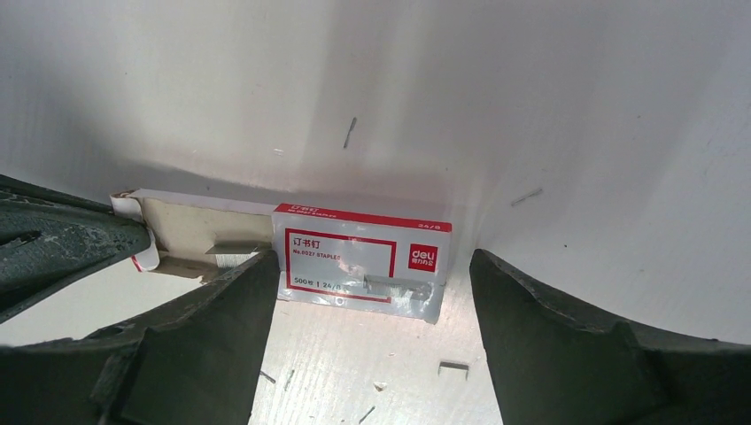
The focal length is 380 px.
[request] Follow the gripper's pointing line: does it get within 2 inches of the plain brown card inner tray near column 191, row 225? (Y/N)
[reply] N
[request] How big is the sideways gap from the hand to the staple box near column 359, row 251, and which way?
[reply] Left: 0.2 inches
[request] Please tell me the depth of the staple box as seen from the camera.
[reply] 5.6 inches
